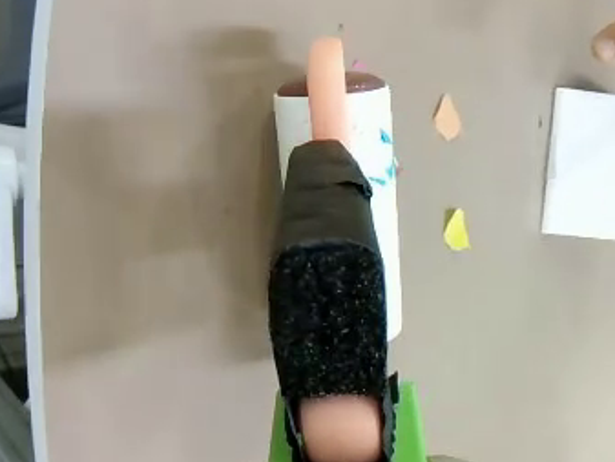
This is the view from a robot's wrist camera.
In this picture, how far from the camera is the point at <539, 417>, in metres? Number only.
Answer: 0.505
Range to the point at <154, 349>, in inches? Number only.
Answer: 9.5
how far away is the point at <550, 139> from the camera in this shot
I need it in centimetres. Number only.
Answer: 42.8
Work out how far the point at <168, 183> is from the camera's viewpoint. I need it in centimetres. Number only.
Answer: 23.4
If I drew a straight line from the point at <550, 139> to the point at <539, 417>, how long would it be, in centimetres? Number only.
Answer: 23.1
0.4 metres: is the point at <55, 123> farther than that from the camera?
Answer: nope
